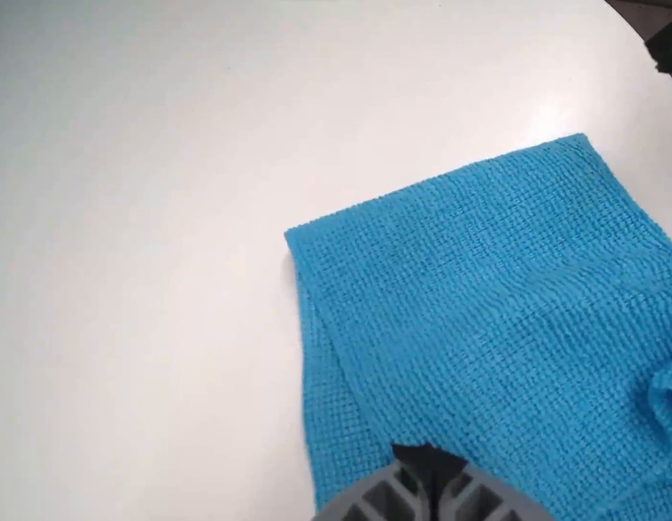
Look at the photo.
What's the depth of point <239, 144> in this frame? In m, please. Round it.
0.23 m
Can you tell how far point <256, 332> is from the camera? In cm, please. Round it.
17 cm
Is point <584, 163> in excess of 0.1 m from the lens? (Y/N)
Y
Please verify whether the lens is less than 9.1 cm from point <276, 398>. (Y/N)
N
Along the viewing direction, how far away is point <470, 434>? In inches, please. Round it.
5 in
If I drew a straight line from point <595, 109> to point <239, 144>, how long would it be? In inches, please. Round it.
7 in
